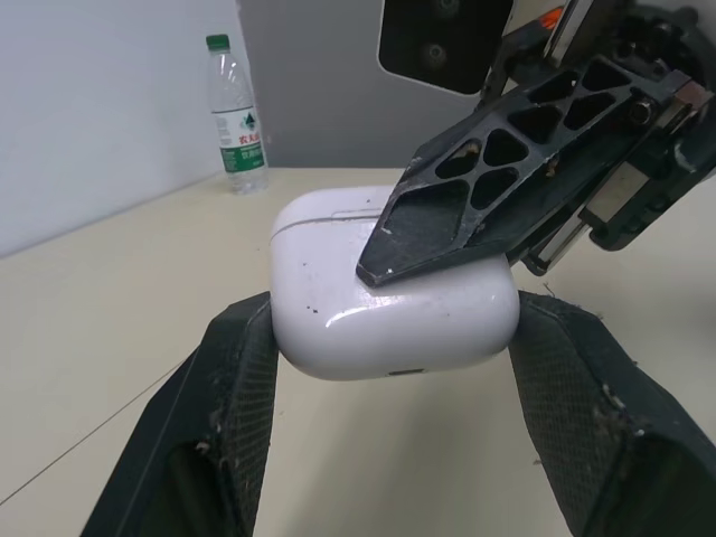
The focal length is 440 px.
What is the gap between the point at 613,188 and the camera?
0.362ft

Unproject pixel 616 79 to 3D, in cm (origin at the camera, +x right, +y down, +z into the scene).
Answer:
(5.7, -4.2, 9.7)

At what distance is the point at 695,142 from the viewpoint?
10.0 centimetres

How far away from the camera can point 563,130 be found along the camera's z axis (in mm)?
93

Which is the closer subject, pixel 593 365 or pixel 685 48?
pixel 593 365

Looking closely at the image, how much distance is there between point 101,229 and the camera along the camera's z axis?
599mm

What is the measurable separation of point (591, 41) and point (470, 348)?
0.081 metres

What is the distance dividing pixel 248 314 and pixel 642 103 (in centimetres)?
9.4

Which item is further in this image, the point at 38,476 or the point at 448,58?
the point at 38,476

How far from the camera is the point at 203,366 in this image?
6.9cm

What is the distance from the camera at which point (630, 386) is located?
0.206 ft

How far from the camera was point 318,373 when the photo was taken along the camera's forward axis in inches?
3.36

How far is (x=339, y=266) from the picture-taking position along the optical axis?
8.8 centimetres

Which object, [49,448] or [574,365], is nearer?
[574,365]

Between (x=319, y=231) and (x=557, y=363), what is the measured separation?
52 mm

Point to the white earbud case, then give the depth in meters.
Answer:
[335,286], 0.085 meters

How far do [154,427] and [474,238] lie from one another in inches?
2.45

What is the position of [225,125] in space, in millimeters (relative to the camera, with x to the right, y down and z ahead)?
(-194, -212, 640)
